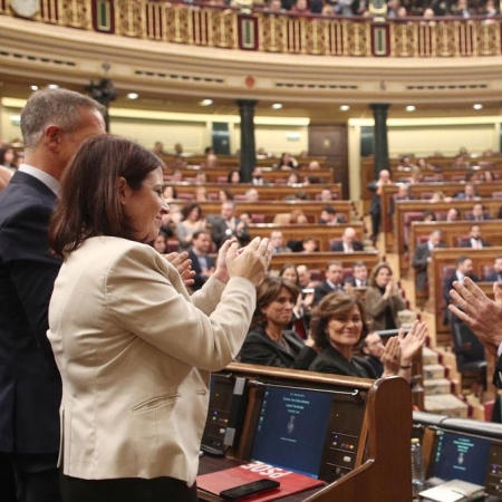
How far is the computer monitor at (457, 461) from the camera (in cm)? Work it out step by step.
Edge pixels: (435, 454), (488, 462)
Real span ≈ 18.2 cm
Span in the image = √((488 - 435)² + (462 - 454)²) = 54 px
Focal length ≈ 750 px
Depth = focal length · real span / span in the image = 750 · 18.2 / 54 = 252.8 cm
